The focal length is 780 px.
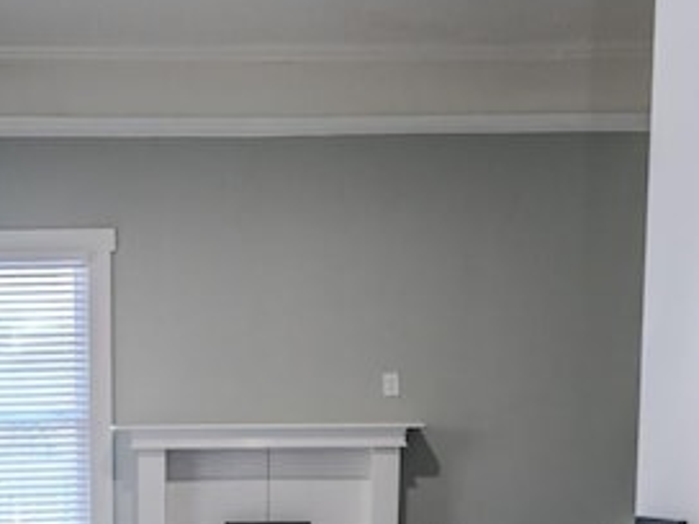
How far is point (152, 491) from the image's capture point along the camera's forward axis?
3673 mm

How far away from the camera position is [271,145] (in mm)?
3808

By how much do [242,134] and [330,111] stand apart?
0.44m

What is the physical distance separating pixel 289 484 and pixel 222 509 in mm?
343

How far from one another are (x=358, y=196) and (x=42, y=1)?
1.72m

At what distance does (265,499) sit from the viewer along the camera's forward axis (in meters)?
3.82

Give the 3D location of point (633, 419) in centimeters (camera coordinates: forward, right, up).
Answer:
(409, 134, -75)

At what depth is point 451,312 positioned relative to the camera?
156 inches

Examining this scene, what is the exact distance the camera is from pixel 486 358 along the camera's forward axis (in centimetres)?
400

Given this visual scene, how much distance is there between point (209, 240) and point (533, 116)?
5.53ft

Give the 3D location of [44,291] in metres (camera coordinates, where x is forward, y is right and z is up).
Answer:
(3.67, -1.50, -0.14)

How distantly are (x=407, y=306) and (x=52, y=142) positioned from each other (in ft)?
6.29

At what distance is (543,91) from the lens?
3942mm

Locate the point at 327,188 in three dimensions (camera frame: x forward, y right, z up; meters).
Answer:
(3.86, -0.12, 0.37)

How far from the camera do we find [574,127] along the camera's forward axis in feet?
13.0

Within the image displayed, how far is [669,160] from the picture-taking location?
3.21 feet

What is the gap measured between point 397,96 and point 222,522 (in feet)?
7.29

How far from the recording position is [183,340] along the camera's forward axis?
3.77 metres
